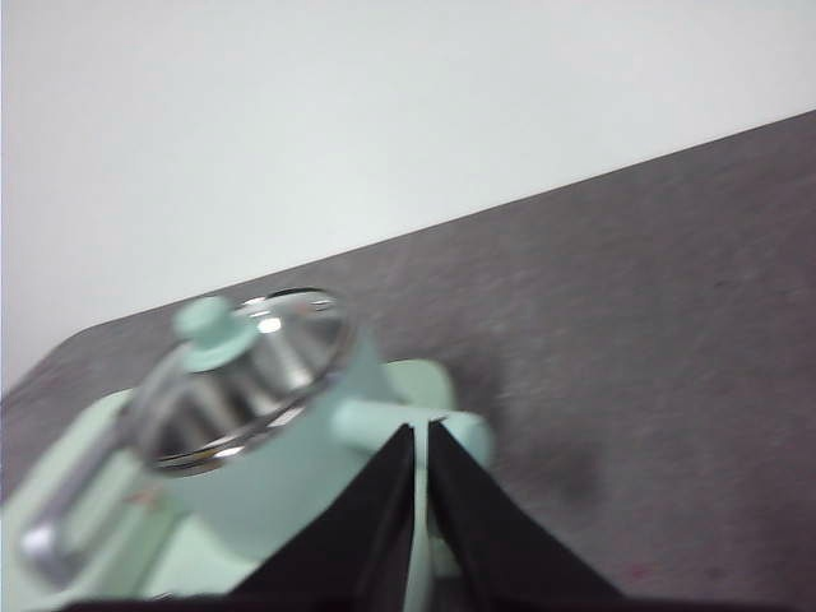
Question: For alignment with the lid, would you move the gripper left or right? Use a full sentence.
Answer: For alignment with the lid, the direction of travel is left.

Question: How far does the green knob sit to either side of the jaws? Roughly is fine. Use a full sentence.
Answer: In the left-right direction, the green knob is displaced from the claw by 11 cm to the left.

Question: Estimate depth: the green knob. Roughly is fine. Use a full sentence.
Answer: The scene depth at the green knob is 33 cm.

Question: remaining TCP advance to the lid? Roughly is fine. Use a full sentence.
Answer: The approach-axis offset between the TCP and the lid is 19 cm.

